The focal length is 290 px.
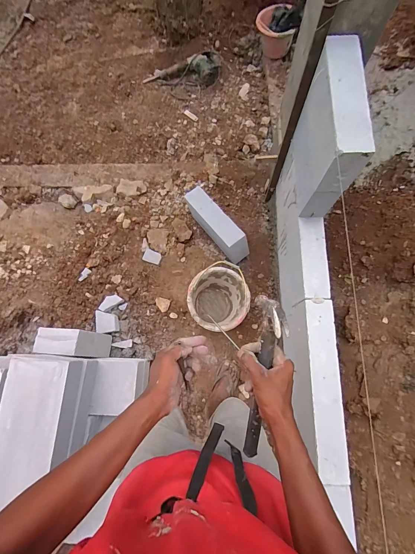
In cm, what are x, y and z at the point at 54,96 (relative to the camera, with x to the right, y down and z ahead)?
(-105.3, -123.7, 197.7)

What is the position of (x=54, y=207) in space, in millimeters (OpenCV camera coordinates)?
(-891, -404, 1677)

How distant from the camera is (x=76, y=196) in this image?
5.676 feet

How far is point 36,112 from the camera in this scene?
1.953 metres

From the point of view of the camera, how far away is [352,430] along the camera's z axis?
4.186ft

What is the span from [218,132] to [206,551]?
1.990 m

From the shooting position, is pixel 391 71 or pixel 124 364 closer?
pixel 124 364

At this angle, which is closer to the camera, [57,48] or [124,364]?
[124,364]

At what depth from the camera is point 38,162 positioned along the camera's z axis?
6.133 ft

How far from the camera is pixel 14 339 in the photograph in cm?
129.4

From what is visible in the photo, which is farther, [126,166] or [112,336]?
[126,166]

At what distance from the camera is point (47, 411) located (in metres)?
0.881

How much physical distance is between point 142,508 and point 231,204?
4.824 ft

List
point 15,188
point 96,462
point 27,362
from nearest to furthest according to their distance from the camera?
point 96,462 < point 27,362 < point 15,188

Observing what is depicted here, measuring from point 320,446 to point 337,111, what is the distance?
1001 millimetres

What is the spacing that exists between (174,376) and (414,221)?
1276 millimetres

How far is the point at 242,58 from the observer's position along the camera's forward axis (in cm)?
200.6

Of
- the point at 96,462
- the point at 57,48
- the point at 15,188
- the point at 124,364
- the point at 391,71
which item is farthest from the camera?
the point at 57,48

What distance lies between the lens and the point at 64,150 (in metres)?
1.882

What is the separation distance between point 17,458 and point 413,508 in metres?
1.409

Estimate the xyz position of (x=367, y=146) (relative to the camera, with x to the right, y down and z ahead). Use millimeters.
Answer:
(407, -332, 732)

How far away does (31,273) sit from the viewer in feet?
4.846

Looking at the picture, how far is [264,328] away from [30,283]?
138.2cm
